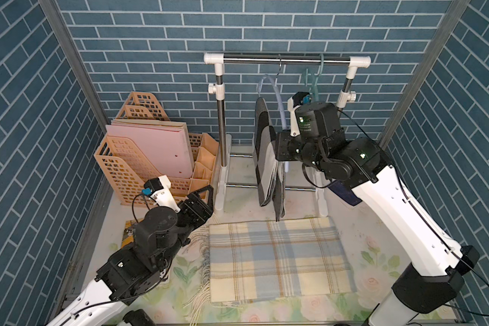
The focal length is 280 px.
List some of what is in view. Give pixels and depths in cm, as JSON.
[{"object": "pink file folder", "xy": [167, 152], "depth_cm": 92.3}]
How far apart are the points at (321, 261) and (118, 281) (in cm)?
63.9
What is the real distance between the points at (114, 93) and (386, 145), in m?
1.165
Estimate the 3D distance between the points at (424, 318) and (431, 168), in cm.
47.5
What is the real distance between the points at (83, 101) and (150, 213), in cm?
75.2
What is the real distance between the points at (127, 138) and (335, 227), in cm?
75.7
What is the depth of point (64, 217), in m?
0.907
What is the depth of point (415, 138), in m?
1.045
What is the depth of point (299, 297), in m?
0.829
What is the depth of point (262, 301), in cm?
82.8
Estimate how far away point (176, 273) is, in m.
0.877
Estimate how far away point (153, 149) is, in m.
0.912
